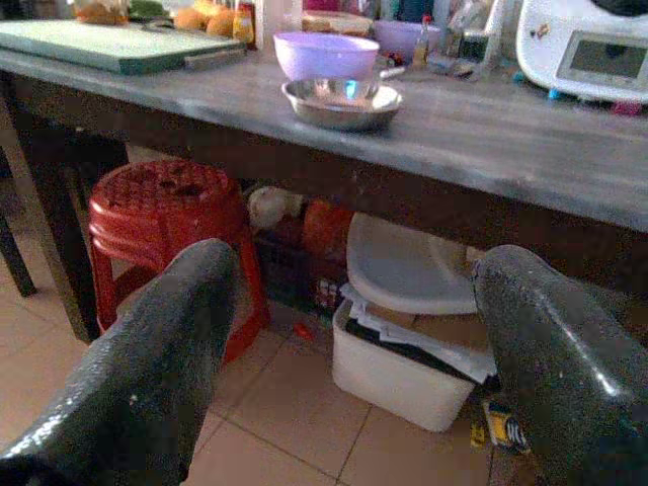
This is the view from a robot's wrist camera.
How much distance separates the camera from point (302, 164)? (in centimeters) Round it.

About 46 cm

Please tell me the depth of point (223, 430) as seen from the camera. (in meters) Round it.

About 0.85 m

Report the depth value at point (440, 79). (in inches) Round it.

About 27 in

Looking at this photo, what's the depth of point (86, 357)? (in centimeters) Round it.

About 6 cm

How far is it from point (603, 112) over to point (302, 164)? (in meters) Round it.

About 0.46 m

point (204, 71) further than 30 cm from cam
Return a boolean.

True

